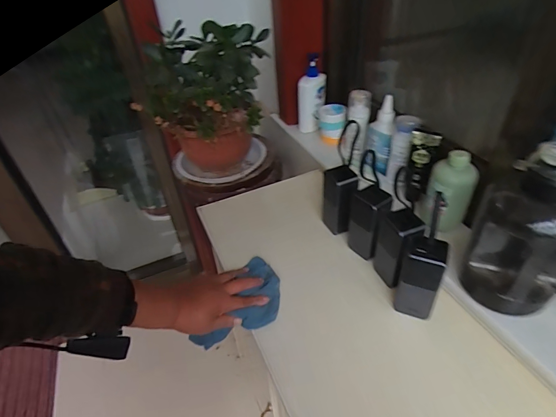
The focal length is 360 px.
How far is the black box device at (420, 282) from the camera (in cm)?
52.6
